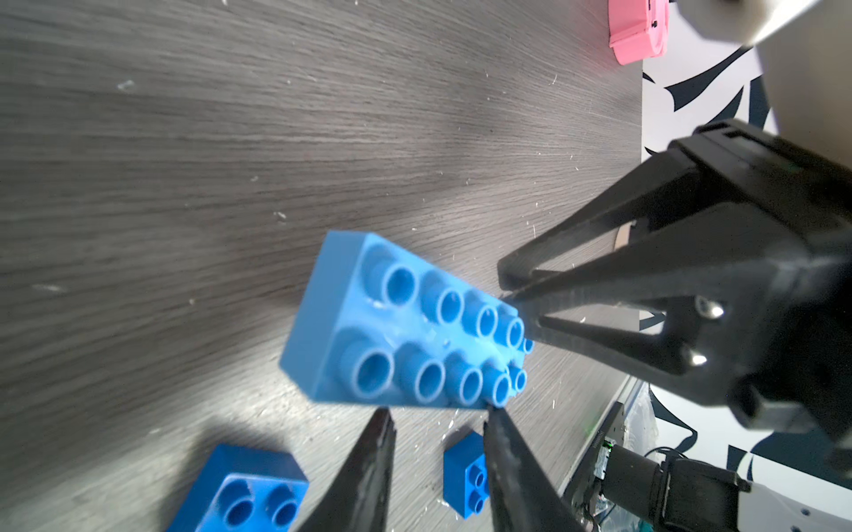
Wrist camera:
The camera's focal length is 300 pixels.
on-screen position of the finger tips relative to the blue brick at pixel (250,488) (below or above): Above.
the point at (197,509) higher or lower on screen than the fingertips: Lower.
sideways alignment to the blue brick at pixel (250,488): 61 mm left.
